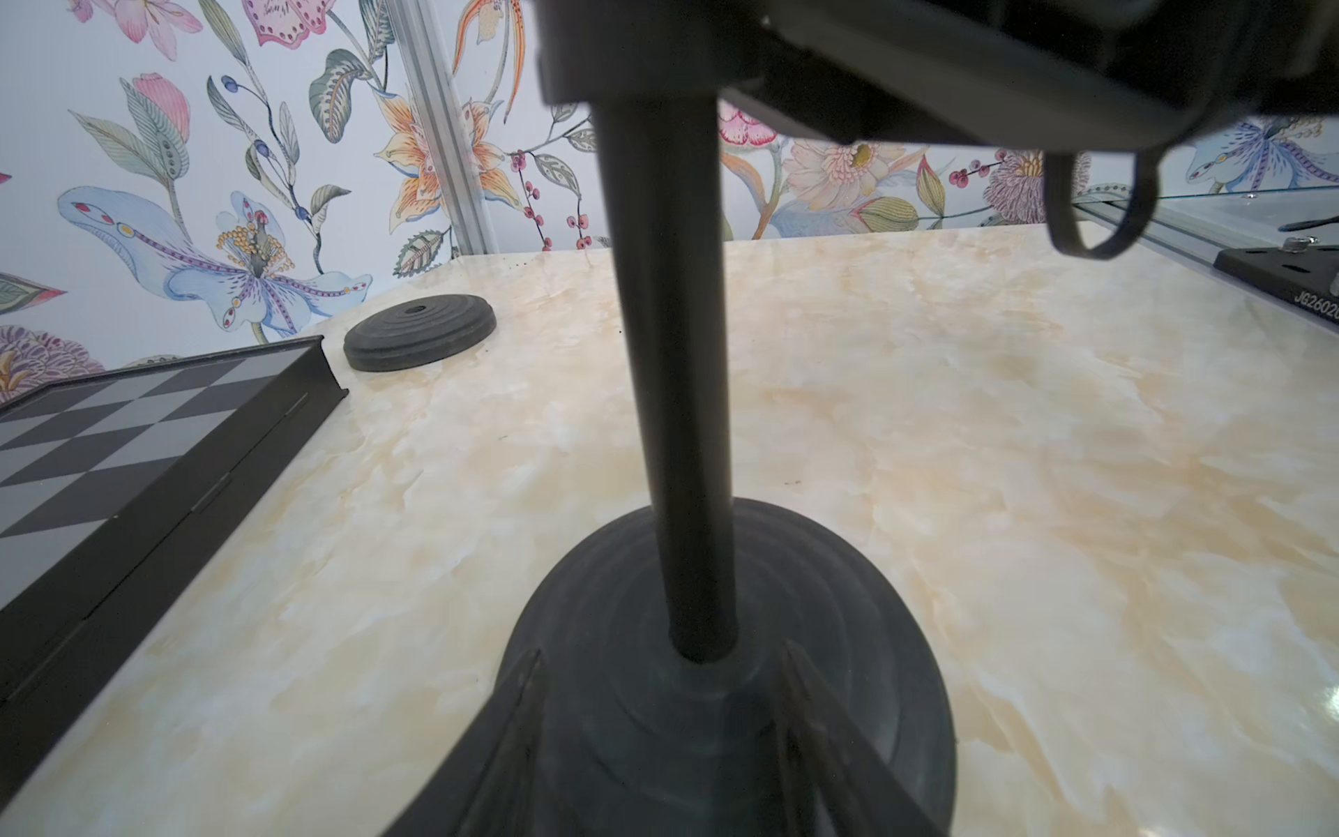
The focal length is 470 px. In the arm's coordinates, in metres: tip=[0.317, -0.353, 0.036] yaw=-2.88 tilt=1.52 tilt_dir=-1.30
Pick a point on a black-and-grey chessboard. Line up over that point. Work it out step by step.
Black-and-grey chessboard: pixel (109, 450)
Spot straight below the gripper: (663, 673)
Error right in the picture: about -0.234 m
Error up in the picture: about 0.106 m
Picture right, in the arm's axes = (cos(yaw), sin(yaw)) = (cos(-2.88), sin(-2.88)) = (-0.966, -0.259)
Picture up, in the arm's axes = (-sin(yaw), cos(yaw)) = (0.259, -0.966)
Move = error right * picture right + error up * picture up = -0.234 * (-0.966, -0.259) + 0.106 * (0.259, -0.966) = (0.253, -0.042) m
Goal = tip + move = (0.317, -0.353) + (0.253, -0.042) = (0.570, -0.395) m
Distance to move = sqrt(0.253^2 + (-0.042)^2) = 0.256 m
Lined up before moving (within 0.02 m)? 0.256 >= 0.02, so no
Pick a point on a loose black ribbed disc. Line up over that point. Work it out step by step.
Loose black ribbed disc: pixel (421, 331)
Spot straight below the gripper: (663, 673)
Error right in the picture: about -0.178 m
Error up in the picture: about 0.265 m
Picture right, in the arm's axes = (cos(yaw), sin(yaw)) = (cos(-2.88), sin(-2.88)) = (-0.966, -0.259)
Picture up, in the arm's axes = (-sin(yaw), cos(yaw)) = (0.259, -0.966)
Move = error right * picture right + error up * picture up = -0.178 * (-0.966, -0.259) + 0.265 * (0.259, -0.966) = (0.241, -0.210) m
Goal = tip + move = (0.317, -0.353) + (0.241, -0.210) = (0.558, -0.563) m
Distance to move = sqrt(0.241^2 + (-0.210)^2) = 0.320 m
Lined up before moving (within 0.02 m)? 0.320 >= 0.02, so no
